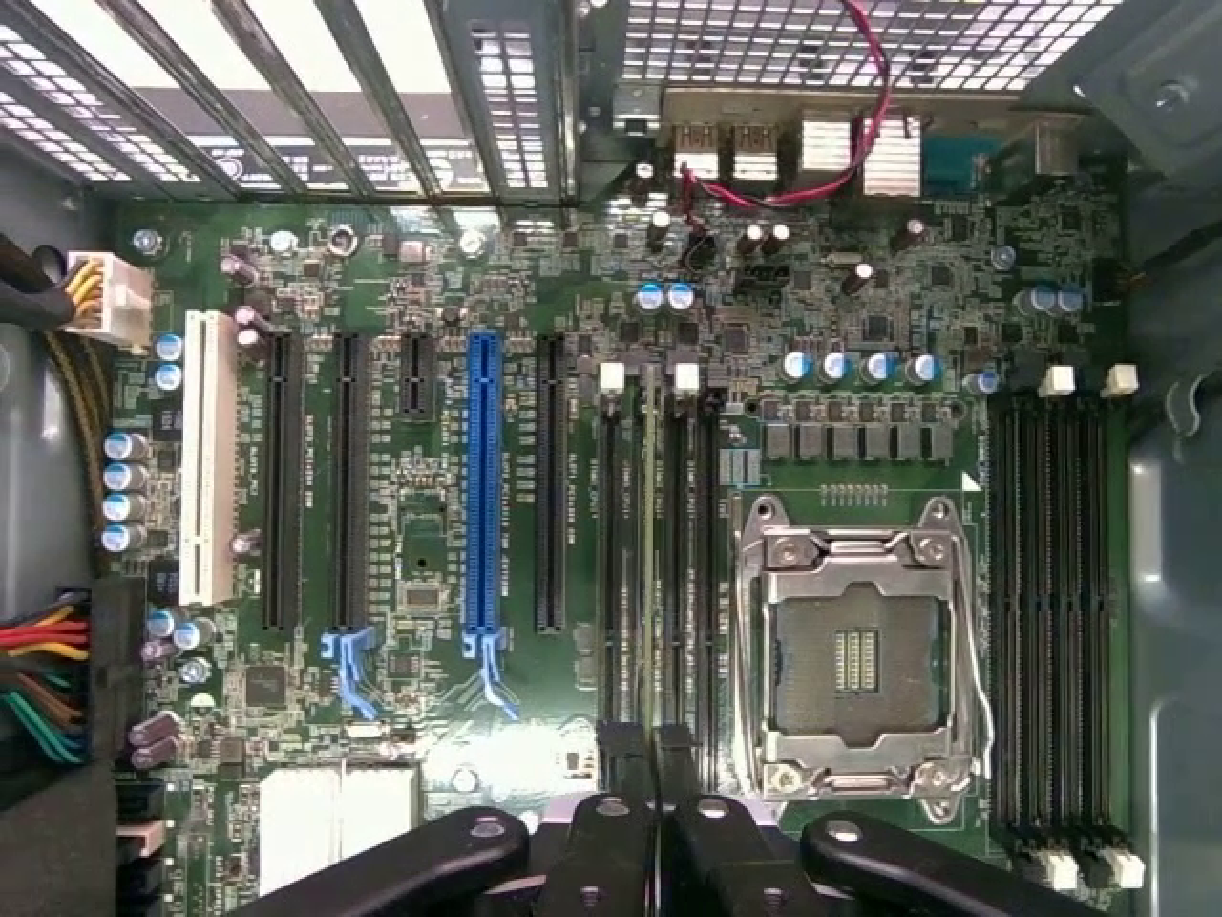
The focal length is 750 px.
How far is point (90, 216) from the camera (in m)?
0.229
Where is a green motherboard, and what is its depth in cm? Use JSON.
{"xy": [571, 270], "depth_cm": 23.9}
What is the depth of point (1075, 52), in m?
0.188
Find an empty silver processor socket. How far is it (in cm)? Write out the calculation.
Location: (860, 650)
Opposite edges: (860, 798), (863, 527)
Size in the image = √((863 − 860)² + (798 − 527)²) = 271 px
Real size ≈ 8.4 cm
Distance from the camera = focal length × real size ÷ size in the image = 750 × 8.4 ÷ 271 = 23.2 cm
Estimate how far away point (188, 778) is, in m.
0.229
